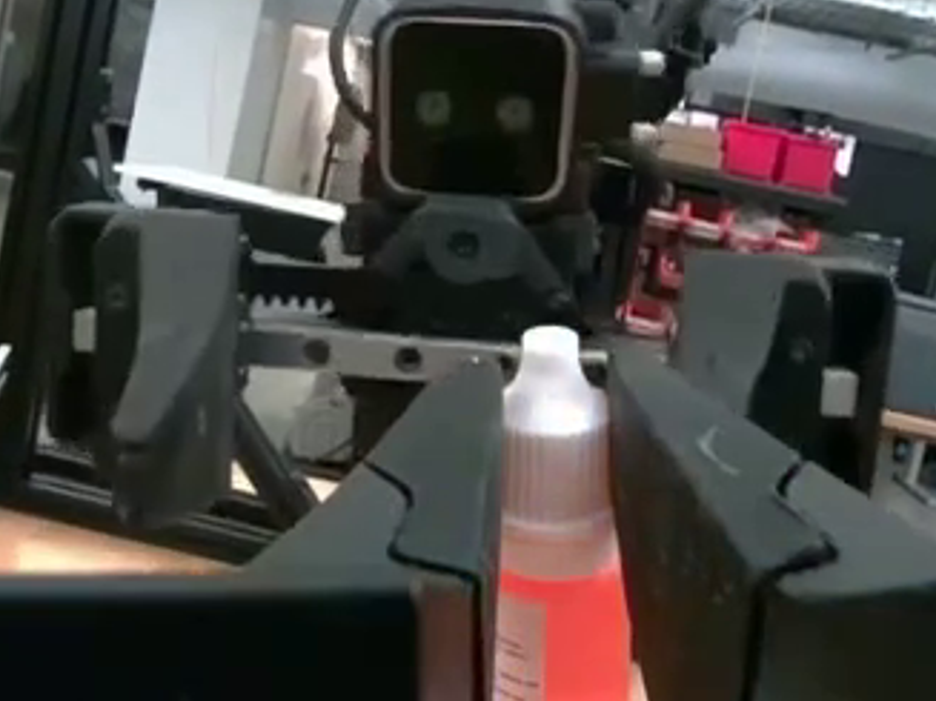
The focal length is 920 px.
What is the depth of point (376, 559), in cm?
5.9
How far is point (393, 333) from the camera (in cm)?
20.6
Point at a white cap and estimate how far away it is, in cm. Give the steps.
Location: (559, 507)
Endpoints: (556, 327), (556, 570)
Size in pixels = 570 − 327 = 243 px
True size ≈ 2.8 cm
Depth = focal length × true size ÷ size in pixels = 920 × 2.8 ÷ 243 = 10.6 cm
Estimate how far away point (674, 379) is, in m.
0.094
